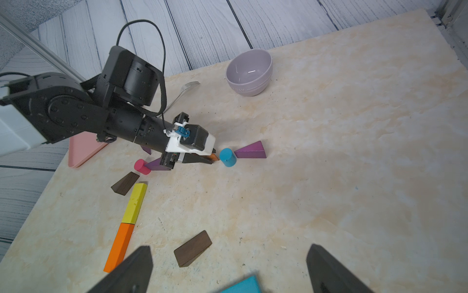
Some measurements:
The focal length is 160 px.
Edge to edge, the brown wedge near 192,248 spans 0.03 metres.
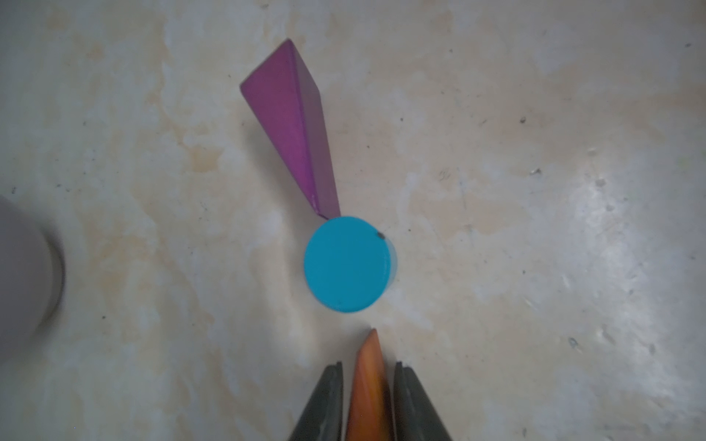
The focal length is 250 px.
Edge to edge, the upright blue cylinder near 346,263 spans 0.03 metres.
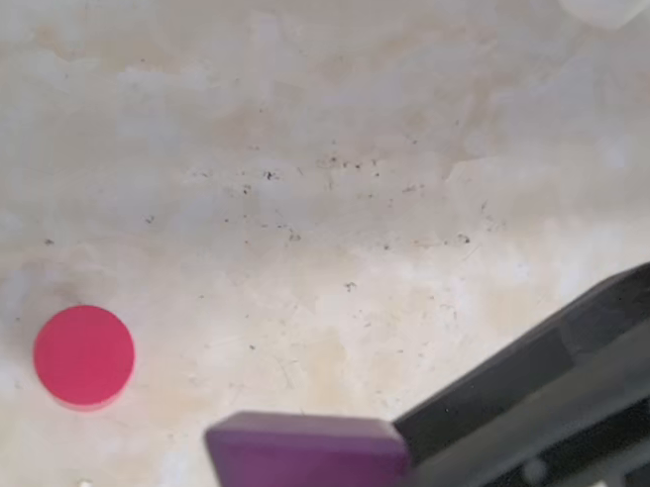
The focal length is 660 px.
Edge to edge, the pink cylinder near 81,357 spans 0.03 metres.
